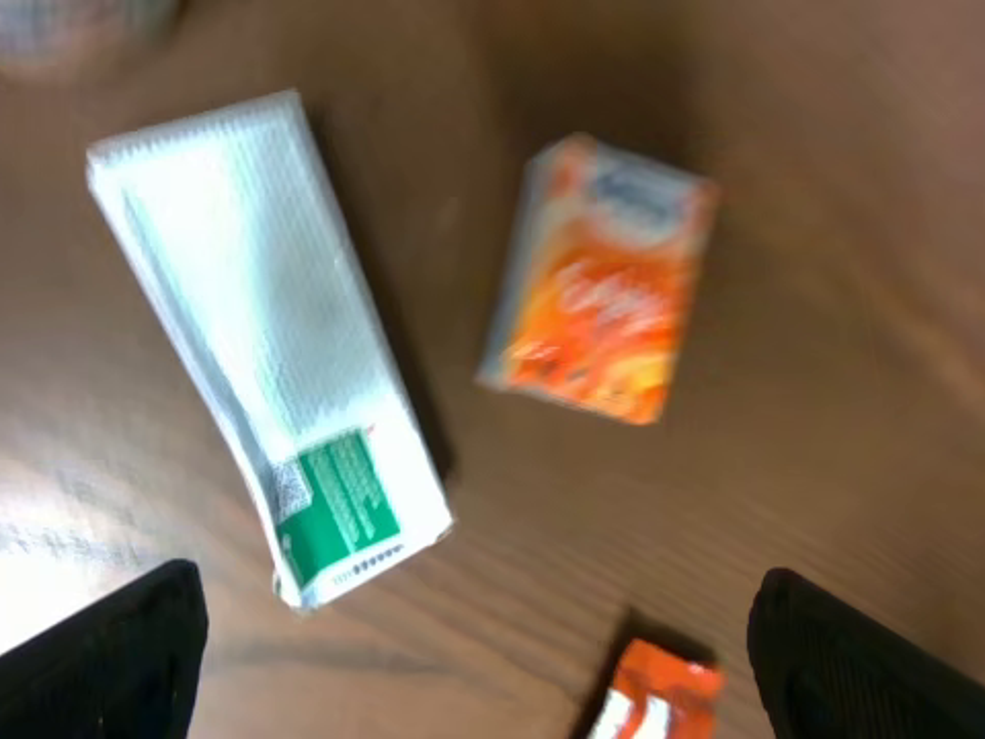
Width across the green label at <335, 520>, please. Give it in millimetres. Just about 29 mm.
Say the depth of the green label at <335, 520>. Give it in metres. It's about 0.176 m away.
